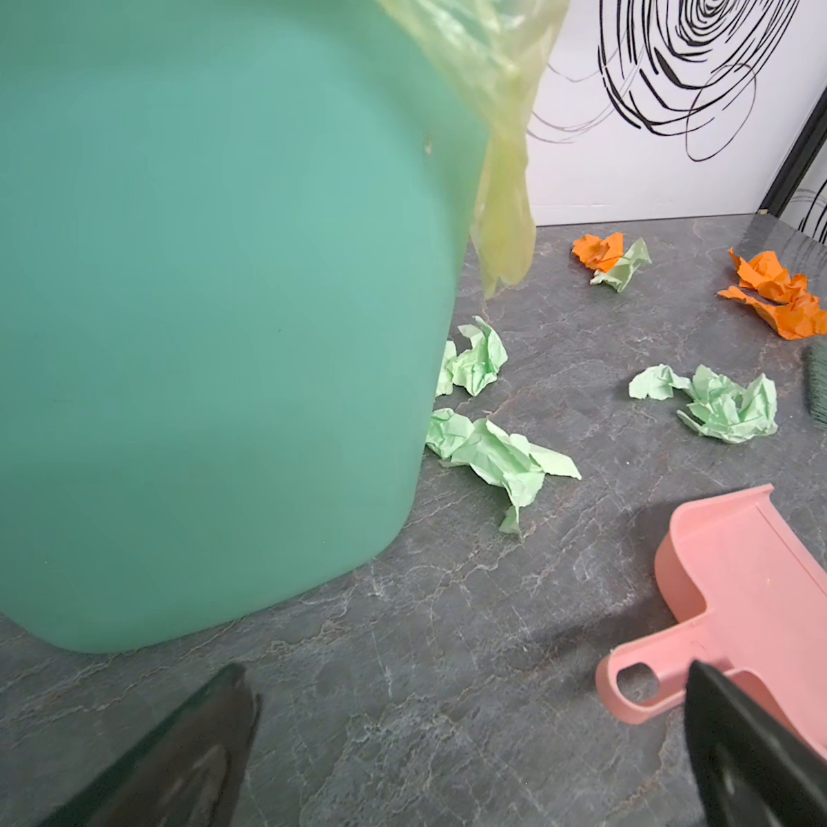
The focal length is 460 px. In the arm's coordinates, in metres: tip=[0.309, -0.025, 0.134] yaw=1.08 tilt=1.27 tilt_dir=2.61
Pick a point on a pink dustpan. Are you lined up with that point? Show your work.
Pink dustpan: pixel (766, 618)
Spot straight below the gripper: (419, 809)
Gap right in the image ≈ 0.194 m
Gap up in the image ≈ 0.084 m
Image right, in the arm's axes = (cos(yaw), sin(yaw)) = (cos(1.08), sin(1.08)) = (0.471, 0.882)
Image up, in the arm's axes = (-sin(yaw), cos(yaw)) = (-0.882, 0.471)
Move = gap right × image right + gap up × image up = 0.194 × (0.471, 0.882) + 0.084 × (-0.882, 0.471) = (0.017, 0.211) m
New position = tip + move = (0.309, -0.025) + (0.017, 0.211) = (0.326, 0.186) m
Length of the move = √(0.017² + 0.211²) = 0.212 m
Lined up (within 0.02 m)? 0.212 ≥ 0.02, so no
